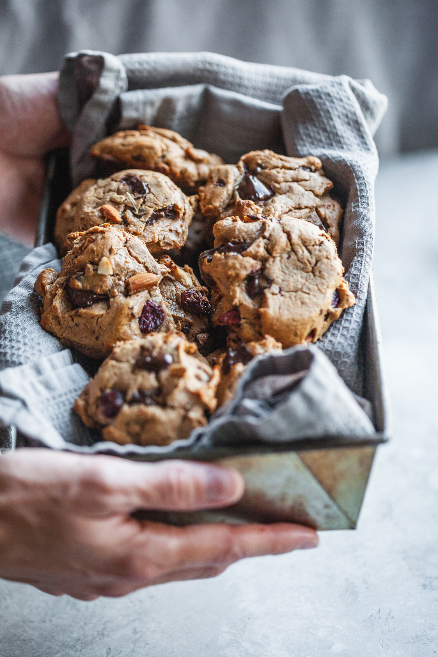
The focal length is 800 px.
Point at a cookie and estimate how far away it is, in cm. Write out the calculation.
Position in the image: (274, 279)
Endpoints: (202, 253), (348, 307)
Size in pixels = √((348 − 202)² + (307 − 253)²) = 156 px
Real size ≈ 6.3 cm
Depth = focal length × real size ÷ size in pixels = 800 × 6.3 ÷ 156 = 32.3 cm
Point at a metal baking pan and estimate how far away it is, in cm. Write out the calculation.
Position in the image: (280, 469)
Endpoints: (46, 172), (356, 524)
Size in pixels = √((356 − 46)² + (524 − 172)²) = 469 px
Real size ≈ 17.8 cm
Depth = focal length × real size ÷ size in pixels = 800 × 17.8 ÷ 469 = 30.4 cm
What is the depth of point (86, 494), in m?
0.282
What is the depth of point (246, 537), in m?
0.310
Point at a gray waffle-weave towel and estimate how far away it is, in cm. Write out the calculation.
Position in the image: (237, 129)
Endpoints: (72, 53), (372, 213)
Size in pixels = √((372 − 72)² + (213 − 53)²) = 340 px
Real size ≈ 18.0 cm
Depth = focal length × real size ÷ size in pixels = 800 × 18.0 ÷ 340 = 42.4 cm
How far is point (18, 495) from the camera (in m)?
0.293
